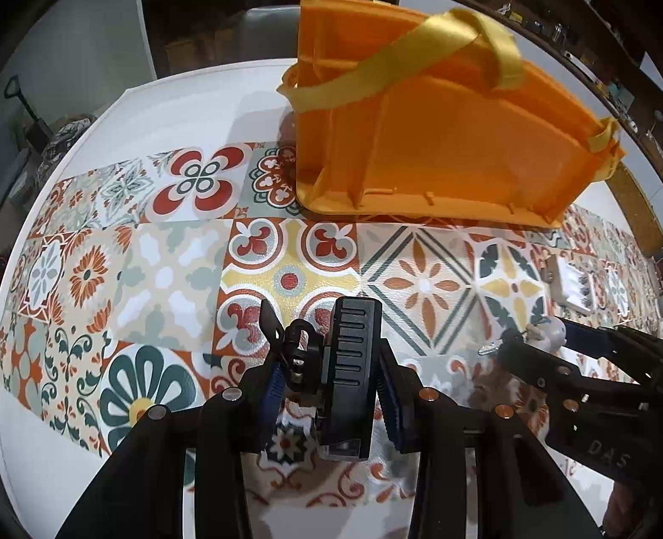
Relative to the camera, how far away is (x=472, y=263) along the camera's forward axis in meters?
0.19

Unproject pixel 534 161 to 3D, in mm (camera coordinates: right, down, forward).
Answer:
(156, -85, 142)

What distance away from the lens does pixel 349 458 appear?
0.08 metres

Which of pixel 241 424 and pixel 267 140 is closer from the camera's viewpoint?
pixel 241 424

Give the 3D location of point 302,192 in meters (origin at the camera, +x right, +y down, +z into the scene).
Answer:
(-0.021, -0.056, 0.180)

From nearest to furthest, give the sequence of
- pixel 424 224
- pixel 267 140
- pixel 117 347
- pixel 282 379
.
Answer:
pixel 282 379 → pixel 117 347 → pixel 424 224 → pixel 267 140

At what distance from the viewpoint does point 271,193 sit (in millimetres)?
197

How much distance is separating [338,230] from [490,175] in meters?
0.13

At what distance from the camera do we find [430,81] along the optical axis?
0.09 m

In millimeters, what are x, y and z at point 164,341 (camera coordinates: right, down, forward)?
(-107, 45, 138)

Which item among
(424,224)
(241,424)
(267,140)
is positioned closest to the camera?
(241,424)

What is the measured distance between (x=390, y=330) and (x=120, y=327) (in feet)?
0.62

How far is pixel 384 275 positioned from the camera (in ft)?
0.57

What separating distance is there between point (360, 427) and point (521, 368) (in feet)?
0.29

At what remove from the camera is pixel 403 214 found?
7.18 inches

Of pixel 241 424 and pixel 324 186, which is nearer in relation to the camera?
pixel 241 424

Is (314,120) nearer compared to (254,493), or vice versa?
(254,493)

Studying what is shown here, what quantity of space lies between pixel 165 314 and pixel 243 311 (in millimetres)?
57

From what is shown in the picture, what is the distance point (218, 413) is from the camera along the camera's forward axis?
2.50 inches

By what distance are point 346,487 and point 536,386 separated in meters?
0.12

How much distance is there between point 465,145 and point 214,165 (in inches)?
8.19

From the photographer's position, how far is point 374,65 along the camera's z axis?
8.3cm

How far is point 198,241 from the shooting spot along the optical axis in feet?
0.57
